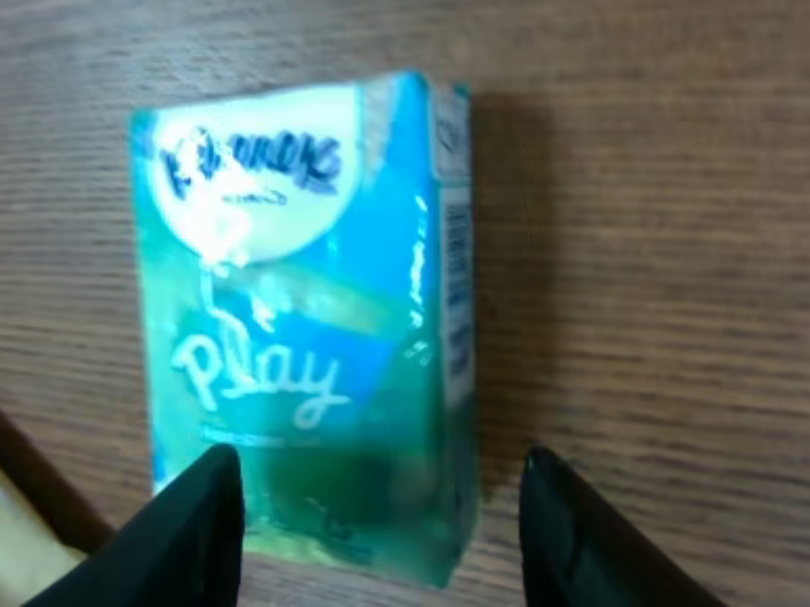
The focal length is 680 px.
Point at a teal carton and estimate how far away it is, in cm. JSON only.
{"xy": [306, 181], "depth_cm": 8.8}
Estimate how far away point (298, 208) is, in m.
0.088
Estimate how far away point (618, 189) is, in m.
0.108
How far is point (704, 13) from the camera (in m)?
0.102
